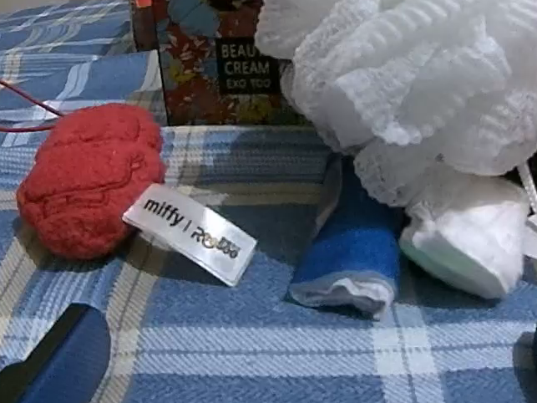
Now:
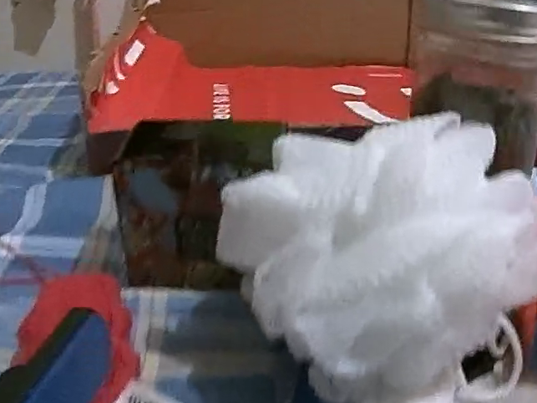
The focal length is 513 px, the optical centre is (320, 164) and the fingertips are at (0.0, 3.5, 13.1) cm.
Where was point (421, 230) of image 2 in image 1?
out of view
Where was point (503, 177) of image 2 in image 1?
out of view
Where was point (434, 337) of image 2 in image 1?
[498, 96]
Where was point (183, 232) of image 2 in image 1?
[225, 58]
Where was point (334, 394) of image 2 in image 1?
[384, 185]
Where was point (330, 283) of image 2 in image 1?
[376, 35]
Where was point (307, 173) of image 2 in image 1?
out of view
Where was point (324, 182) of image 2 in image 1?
out of view
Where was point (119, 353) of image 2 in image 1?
[141, 155]
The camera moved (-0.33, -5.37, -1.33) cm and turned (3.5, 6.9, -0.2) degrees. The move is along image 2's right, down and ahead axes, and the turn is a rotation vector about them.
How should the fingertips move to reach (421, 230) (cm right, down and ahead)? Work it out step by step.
In image 1: out of view, so can't triangulate
Estimated depth ≈ 13.0 cm
Right of the camera = (x - centre x) * depth / focal length = (421 - 320) * 13.0 / 513 = 2.6 cm
Down from the camera = (y - centre y) * depth / focal length = (230 - 164) * 13.0 / 513 = 1.7 cm
From the fingertips = (right, down, depth) - fingertips = (2.6, 1.7, 13.0) - (0.0, 3.5, 13.1) = (2.6, -1.8, -0.1) cm
Between the fingers? maybe
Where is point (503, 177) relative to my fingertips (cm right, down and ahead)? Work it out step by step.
In image 1: out of view, so can't triangulate
Estimated depth ≈ 14.4 cm
Right of the camera ≈ 5.4 cm
Down from the camera ≈ 0.4 cm
From the fingertips = (right, down, depth) - fingertips = (5.4, 0.4, 14.4) - (0.0, 3.5, 13.1) = (5.4, -3.1, 1.3) cm
Between the fingers? no
